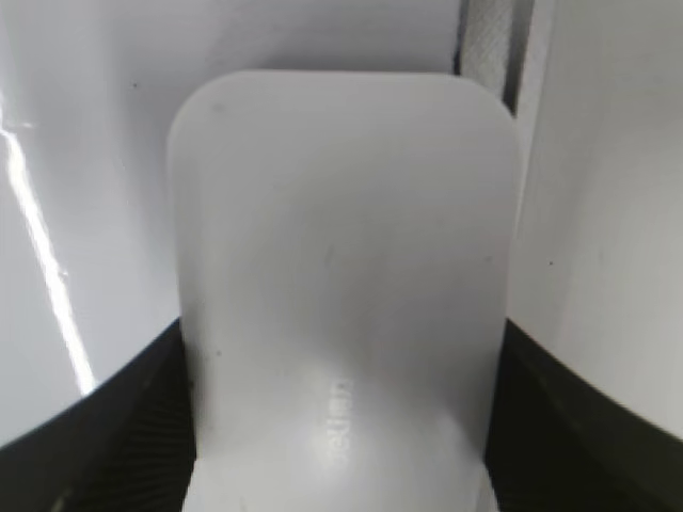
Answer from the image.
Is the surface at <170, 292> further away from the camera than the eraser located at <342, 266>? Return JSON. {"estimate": true}
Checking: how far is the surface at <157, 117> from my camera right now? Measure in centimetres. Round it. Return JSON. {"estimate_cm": 12}
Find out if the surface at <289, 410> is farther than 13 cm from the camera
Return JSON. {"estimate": false}
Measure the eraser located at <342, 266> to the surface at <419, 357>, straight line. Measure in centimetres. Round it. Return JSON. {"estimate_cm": 2}
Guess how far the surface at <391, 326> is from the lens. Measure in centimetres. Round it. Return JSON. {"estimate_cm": 10}
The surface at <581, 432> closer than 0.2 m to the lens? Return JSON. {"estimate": true}
